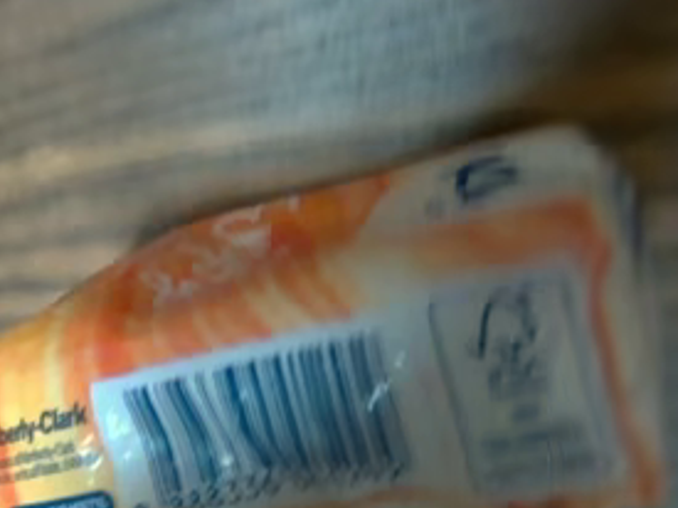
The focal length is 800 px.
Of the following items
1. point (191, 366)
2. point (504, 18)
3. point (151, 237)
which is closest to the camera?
point (191, 366)

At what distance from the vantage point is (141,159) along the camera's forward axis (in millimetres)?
121

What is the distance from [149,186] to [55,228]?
0.064 ft

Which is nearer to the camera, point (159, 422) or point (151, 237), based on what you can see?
point (159, 422)

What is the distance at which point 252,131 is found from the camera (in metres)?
0.116

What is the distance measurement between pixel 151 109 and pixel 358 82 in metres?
0.031

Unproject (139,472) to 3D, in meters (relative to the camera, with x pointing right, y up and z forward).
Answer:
(-0.022, -0.024, 0.086)

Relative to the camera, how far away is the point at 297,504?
0.277ft

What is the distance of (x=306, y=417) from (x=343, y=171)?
45mm

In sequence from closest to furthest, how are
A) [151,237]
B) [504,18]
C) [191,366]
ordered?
[191,366] < [504,18] < [151,237]

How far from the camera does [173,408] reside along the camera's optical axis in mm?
84

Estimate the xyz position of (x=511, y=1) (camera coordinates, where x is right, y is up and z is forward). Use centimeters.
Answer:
(2.1, 3.2, 10.4)

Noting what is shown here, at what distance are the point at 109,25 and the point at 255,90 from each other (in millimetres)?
24

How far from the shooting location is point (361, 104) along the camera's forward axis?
112 mm

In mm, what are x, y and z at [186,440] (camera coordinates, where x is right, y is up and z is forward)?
(-17, -20, 84)

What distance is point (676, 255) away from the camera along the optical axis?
0.112m

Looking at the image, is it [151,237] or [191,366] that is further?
[151,237]

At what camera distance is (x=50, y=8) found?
115 mm

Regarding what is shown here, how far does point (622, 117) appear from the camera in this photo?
0.107 m

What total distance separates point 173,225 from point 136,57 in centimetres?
2.6

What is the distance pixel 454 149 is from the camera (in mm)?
112
